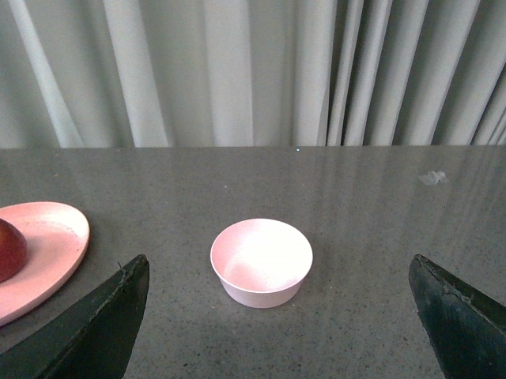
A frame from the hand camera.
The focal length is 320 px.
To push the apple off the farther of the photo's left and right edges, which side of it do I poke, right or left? left
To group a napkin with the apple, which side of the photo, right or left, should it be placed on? left
